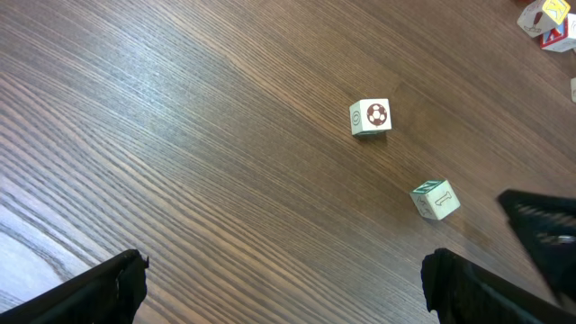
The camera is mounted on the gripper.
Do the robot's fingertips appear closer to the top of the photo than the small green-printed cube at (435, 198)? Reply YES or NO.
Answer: NO.
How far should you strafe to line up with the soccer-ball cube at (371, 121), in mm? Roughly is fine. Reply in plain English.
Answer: 79 mm to the right or so.
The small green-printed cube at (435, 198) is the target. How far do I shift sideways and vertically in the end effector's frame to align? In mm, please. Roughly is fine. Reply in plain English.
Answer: Shift 144 mm to the right and 85 mm down.
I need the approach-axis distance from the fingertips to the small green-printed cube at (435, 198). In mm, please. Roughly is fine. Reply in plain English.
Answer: 170 mm more.
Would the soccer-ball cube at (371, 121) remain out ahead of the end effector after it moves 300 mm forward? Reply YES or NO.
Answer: NO.
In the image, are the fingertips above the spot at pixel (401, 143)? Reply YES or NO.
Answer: NO.
